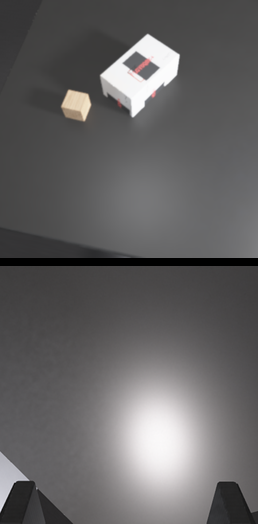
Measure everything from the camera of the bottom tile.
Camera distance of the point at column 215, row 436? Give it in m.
0.367m

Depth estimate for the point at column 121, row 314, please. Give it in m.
0.280m

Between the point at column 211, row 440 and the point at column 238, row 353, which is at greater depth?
the point at column 211, row 440

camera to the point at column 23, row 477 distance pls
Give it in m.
0.718m

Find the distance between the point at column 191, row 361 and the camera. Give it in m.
0.309m

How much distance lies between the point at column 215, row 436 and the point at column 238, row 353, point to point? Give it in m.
0.112m

